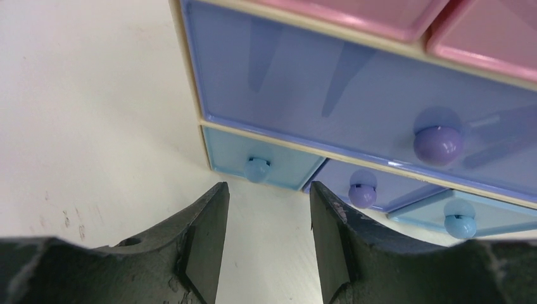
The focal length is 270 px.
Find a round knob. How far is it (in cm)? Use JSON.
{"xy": [439, 139], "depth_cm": 11.4}
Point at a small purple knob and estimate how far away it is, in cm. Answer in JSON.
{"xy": [362, 193], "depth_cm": 18.6}
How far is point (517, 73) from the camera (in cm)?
8.2
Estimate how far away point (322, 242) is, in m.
0.112
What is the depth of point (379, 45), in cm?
8.3
